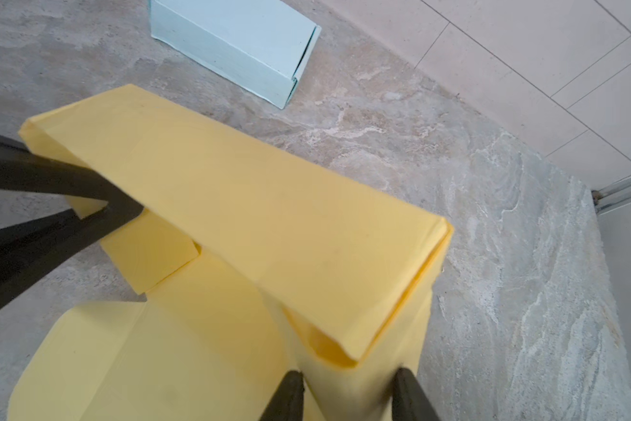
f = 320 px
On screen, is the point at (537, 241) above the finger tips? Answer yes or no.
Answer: Yes
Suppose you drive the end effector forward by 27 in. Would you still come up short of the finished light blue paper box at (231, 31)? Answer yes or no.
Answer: No
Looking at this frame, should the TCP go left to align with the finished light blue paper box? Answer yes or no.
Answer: Yes
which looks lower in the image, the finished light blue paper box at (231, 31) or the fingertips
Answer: The fingertips
